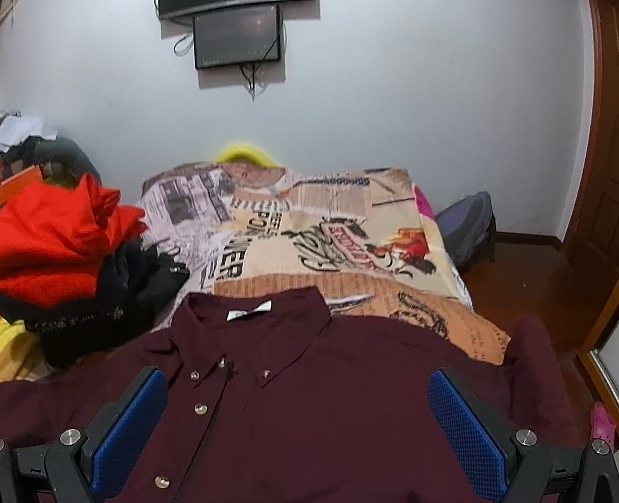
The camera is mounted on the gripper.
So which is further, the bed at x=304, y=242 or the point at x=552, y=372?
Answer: The bed at x=304, y=242
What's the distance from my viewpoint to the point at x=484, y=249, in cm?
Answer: 150.7cm
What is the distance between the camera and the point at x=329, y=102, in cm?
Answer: 137.3cm
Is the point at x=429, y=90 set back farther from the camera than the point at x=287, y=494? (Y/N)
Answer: Y
